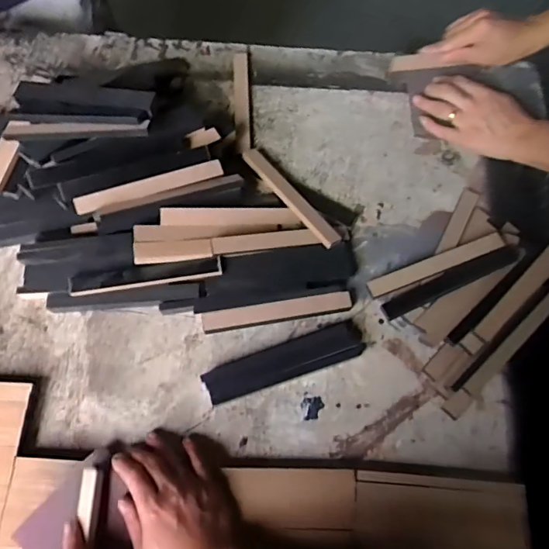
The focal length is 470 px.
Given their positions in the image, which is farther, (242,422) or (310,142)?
(310,142)

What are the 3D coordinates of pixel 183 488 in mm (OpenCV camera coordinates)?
(-88, 207, 461)

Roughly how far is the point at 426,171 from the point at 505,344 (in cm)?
24.7

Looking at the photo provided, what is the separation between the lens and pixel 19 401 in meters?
0.51

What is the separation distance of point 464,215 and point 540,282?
118 mm

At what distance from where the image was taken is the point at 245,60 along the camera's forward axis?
2.293 ft

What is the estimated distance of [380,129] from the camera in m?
0.66

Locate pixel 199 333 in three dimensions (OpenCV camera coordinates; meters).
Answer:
(-0.089, 0.070, 0.563)

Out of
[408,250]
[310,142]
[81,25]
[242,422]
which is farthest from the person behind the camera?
[81,25]

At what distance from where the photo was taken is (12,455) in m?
0.49

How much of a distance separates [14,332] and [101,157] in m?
0.23

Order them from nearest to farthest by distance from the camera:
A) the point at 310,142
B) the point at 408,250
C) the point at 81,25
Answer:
the point at 408,250 < the point at 310,142 < the point at 81,25

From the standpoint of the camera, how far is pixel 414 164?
2.113 feet

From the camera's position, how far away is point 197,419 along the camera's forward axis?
1.744ft

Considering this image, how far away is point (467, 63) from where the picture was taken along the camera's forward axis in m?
0.67

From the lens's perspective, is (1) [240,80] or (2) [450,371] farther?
(1) [240,80]

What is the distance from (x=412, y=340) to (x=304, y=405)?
150 millimetres

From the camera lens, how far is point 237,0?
6.141 feet

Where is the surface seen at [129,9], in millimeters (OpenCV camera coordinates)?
(-638, -1169, 2096)

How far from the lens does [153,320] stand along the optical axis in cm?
56.3

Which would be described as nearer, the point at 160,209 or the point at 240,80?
the point at 160,209

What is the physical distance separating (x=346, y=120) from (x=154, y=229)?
31.5cm

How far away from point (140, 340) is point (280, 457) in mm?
208
